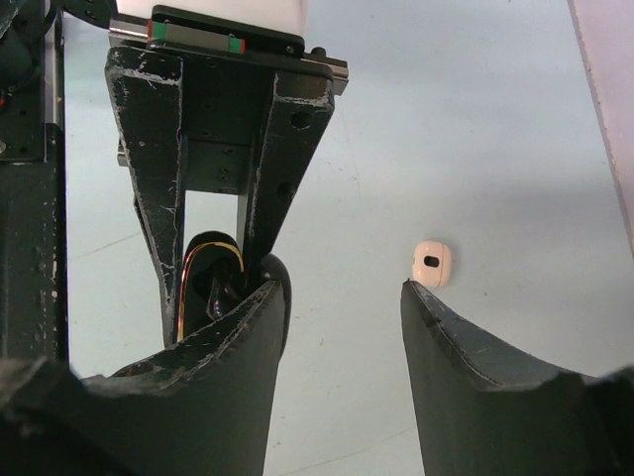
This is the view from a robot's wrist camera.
| depth excess of the surface at (626,93) over the surface at (236,80) (cm) | 44 |
| estimated 3D distance, the surface at (91,267) to the surface at (626,93) (cm) | 73 |
| depth difference (the surface at (364,35) farther than the surface at (63,168)) (cm) | 11 |
